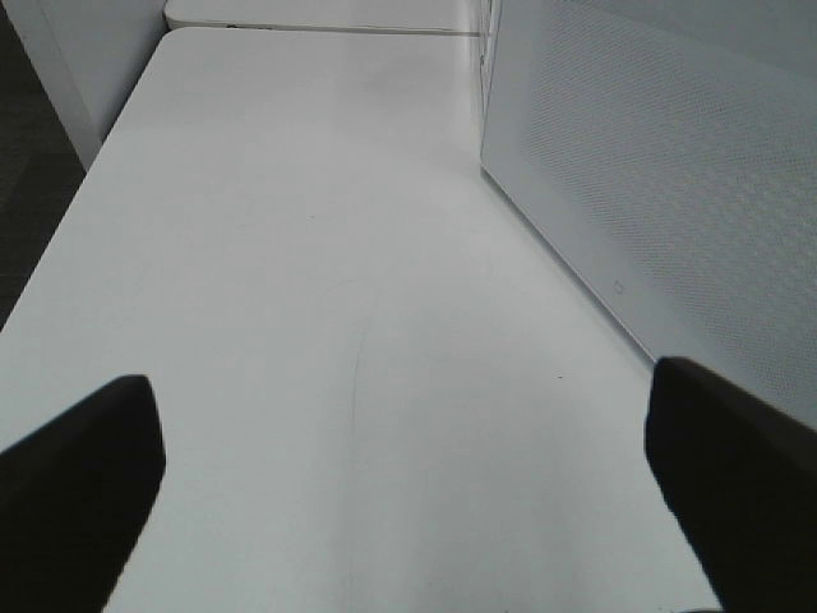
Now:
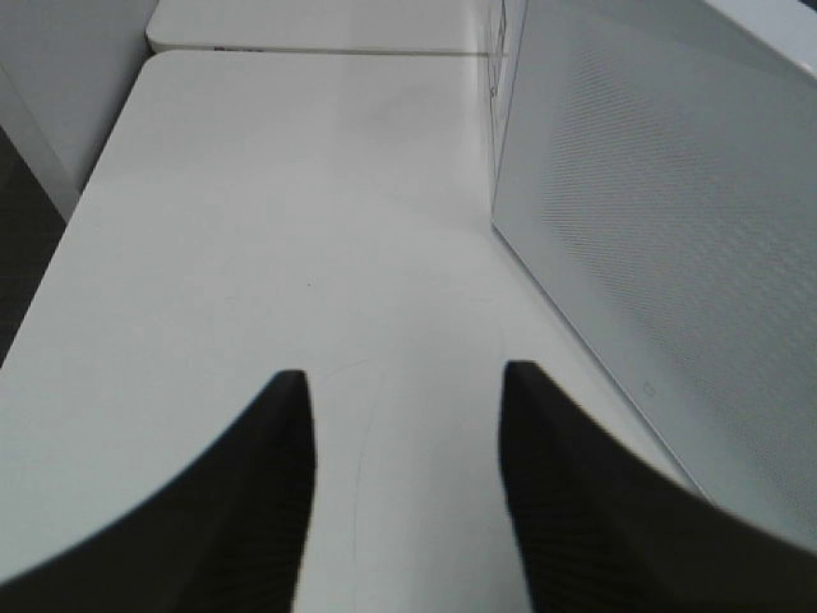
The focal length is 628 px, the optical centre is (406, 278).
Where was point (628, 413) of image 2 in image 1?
[602, 321]
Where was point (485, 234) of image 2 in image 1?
[475, 179]
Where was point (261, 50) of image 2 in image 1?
[269, 29]
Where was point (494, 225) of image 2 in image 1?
[483, 168]
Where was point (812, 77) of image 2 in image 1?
out of view
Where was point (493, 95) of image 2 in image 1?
[482, 63]
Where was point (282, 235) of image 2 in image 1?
[288, 177]
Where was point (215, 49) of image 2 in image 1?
[228, 26]
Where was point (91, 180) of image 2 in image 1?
[112, 131]
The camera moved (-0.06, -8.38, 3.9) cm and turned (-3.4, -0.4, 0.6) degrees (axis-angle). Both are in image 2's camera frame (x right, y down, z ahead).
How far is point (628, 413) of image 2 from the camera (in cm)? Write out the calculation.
Same point in image 1: (602, 321)
Lens distortion: small
With the camera's turn undone = (602, 321) rotated by (3.4, 0.4, -0.6) degrees = (607, 282)
Disparity in y = 282 - 413 = -131 px
Pixels from centre = 282 - 278 = 4 px
Depth = (focal length × move down - pixels from centre × move ahead) / disparity = (628 × (-8.38) - 4 × 3.9) / (-131) = (-5262.64 - 15.6) / (-131) = -5278.24 / (-131) = 40.3 cm
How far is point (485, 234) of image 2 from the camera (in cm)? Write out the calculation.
Same point in image 1: (475, 179)
Lens distortion: small
With the camera's turn undone = (475, 179) rotated by (3.4, 0.4, -0.6) degrees = (479, 140)
Disparity in y = 140 - 234 = -94 px
Pixels from centre = 140 - 278 = -138 px
Depth = (focal length × move down - pixels from centre × move ahead) / disparity = (628 × (-8.38) - (-138) × 3.9) / (-94) = (-5262.64 - (-538.2)) / (-94) = -4724.44 / (-94) = 50.3 cm
